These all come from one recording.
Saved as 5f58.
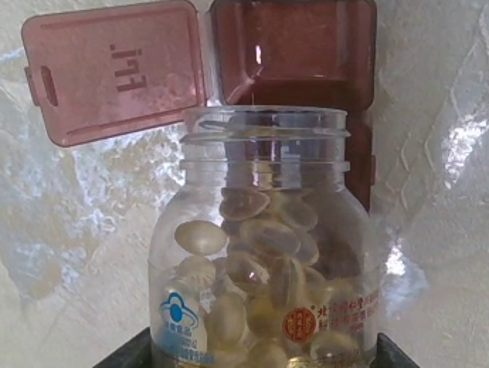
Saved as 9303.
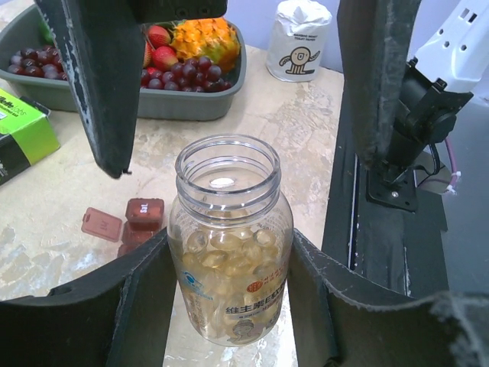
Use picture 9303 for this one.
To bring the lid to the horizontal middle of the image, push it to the right.
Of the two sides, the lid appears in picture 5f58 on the left.
